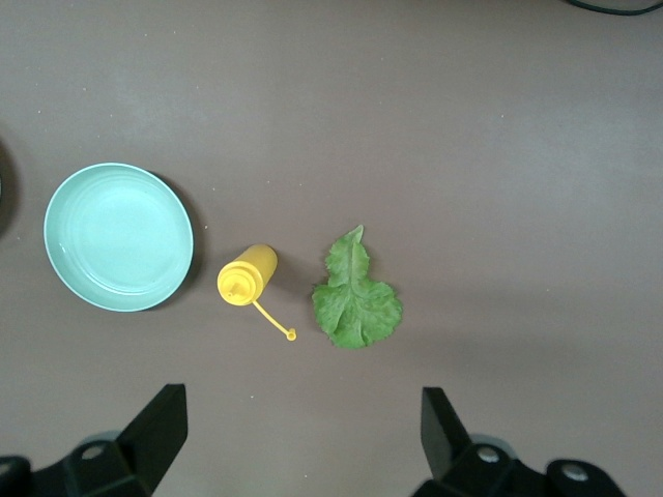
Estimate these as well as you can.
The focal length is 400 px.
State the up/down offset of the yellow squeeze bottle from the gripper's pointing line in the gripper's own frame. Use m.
up by 0.002
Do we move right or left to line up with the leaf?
right
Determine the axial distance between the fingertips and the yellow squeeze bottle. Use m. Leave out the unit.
0.242
